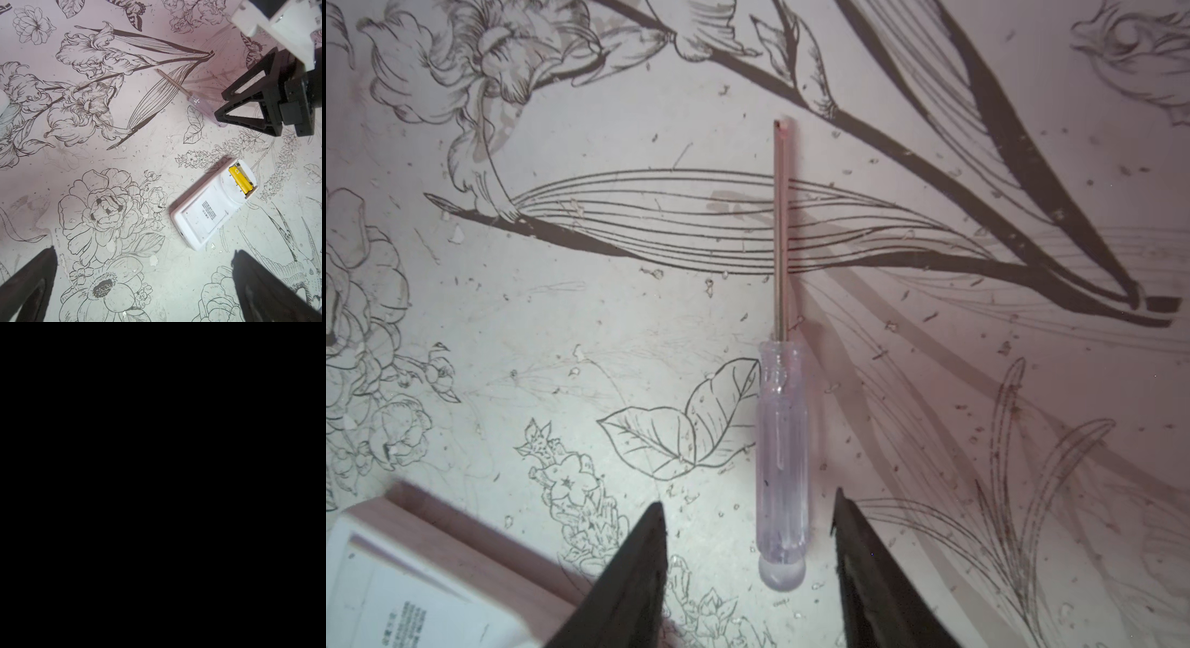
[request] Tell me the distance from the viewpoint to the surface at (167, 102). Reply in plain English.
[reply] Roughly 30 cm from the viewpoint.
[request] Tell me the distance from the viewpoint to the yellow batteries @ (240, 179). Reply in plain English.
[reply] Roughly 29 cm from the viewpoint.
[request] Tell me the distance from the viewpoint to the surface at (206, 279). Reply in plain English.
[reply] Roughly 25 cm from the viewpoint.
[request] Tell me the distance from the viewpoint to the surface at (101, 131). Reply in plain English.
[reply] Roughly 25 cm from the viewpoint.
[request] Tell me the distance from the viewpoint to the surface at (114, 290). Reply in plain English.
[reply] Roughly 21 cm from the viewpoint.
